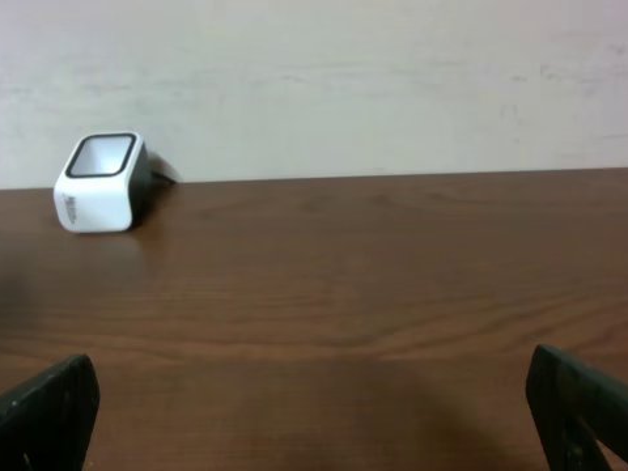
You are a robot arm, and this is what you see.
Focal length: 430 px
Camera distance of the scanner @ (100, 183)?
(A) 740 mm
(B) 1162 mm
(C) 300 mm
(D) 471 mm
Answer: (D)
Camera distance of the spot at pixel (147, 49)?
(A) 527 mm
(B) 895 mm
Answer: (A)
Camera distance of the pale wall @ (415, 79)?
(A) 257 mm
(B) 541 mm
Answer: (B)
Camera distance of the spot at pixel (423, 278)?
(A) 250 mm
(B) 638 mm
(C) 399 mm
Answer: (C)
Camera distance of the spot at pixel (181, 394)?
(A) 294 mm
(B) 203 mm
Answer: (A)
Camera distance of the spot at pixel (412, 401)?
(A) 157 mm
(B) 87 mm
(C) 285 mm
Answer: (C)
